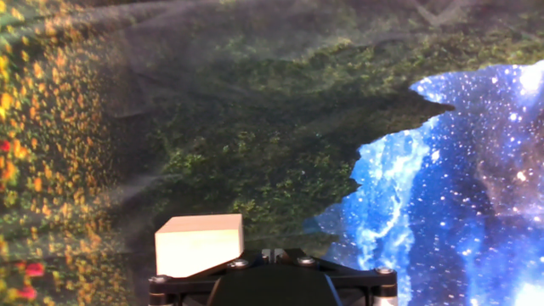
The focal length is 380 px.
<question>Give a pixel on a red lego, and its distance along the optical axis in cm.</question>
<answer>The camera can't see the red lego from here.</answer>
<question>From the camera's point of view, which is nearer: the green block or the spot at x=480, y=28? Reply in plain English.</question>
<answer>I don't see any green block in this image.</answer>
<question>At what distance from the camera does the spot at x=445, y=240 appear? Measure in cm. Reply in plain English.</question>
<answer>From the lens, the spot at x=445, y=240 is about 34.8cm away.</answer>
<question>Find the block. Give the pixel, then the depth in cm.</question>
<answer>x=198, y=243, 28.1cm</answer>
